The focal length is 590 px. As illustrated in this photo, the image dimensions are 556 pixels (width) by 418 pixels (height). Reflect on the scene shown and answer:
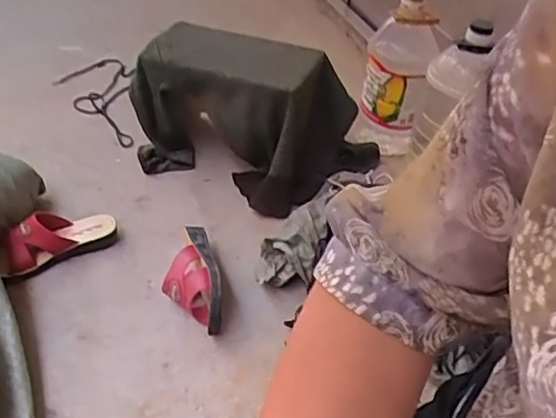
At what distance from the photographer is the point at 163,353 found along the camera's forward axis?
94.1 cm

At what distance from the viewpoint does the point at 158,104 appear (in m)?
1.326

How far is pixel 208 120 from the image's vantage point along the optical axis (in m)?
1.393

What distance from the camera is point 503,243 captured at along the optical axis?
25.6cm

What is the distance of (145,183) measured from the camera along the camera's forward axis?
4.322ft

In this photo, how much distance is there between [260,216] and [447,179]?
37.30 inches

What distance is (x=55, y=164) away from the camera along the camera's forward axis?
4.450 ft

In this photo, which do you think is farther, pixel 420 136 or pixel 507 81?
pixel 420 136

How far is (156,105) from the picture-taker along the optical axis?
1329mm

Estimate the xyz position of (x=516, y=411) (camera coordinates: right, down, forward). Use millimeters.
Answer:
(134, 114, 331)

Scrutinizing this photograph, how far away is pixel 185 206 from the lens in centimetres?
125.8

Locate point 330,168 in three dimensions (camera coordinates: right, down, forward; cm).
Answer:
(12.5, -9.6, 140.5)

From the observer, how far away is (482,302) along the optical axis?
28.4 centimetres

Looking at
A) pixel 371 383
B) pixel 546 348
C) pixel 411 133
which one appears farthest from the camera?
pixel 411 133

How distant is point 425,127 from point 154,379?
82.3 cm

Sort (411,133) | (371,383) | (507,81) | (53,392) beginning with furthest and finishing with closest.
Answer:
1. (411,133)
2. (53,392)
3. (371,383)
4. (507,81)

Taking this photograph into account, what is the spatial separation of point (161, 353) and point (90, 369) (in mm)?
110

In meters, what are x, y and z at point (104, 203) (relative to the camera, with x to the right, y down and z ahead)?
(-0.368, -0.012, 1.248)

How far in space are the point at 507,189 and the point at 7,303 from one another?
2.768 feet

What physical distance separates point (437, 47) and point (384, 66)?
0.413ft

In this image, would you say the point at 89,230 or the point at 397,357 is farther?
the point at 89,230

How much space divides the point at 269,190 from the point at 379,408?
89.3 cm

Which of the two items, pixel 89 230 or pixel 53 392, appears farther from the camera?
pixel 89 230
